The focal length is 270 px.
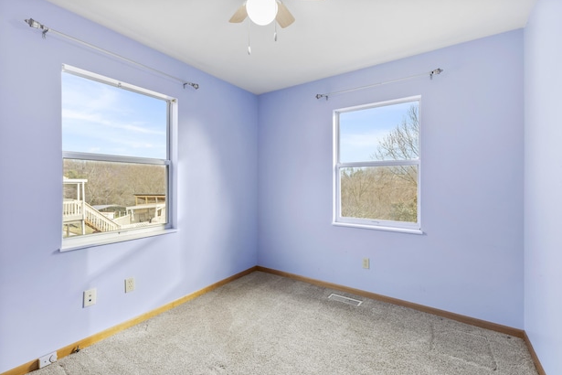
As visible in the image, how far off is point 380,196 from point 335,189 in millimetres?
517

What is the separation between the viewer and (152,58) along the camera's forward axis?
2476 mm

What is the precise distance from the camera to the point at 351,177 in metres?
3.11

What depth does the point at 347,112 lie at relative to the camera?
3130 millimetres

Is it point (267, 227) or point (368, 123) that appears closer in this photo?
point (368, 123)

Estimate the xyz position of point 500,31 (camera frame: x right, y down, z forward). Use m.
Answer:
(1.80, -1.28, 2.16)

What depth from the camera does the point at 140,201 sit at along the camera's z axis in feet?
8.37

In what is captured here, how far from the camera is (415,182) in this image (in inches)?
106

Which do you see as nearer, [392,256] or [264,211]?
[392,256]

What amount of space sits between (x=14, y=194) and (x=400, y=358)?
9.26ft

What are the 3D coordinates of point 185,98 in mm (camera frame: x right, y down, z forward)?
(-1008, -936, 2779)

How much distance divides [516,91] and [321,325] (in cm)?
252

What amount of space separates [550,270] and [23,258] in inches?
129

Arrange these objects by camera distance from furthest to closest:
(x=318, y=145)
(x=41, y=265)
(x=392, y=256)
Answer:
(x=318, y=145) → (x=392, y=256) → (x=41, y=265)

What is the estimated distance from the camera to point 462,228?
2356 millimetres

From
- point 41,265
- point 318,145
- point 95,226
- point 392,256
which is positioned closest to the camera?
point 41,265

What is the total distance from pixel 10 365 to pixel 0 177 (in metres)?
1.18

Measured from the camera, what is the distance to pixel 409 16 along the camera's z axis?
1.98 meters

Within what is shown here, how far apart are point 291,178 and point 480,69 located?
7.12 feet

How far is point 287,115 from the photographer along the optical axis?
3.49m

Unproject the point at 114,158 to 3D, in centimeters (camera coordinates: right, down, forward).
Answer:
(-144, -25, 230)

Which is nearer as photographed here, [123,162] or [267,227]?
[123,162]

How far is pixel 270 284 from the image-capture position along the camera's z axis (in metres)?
3.26
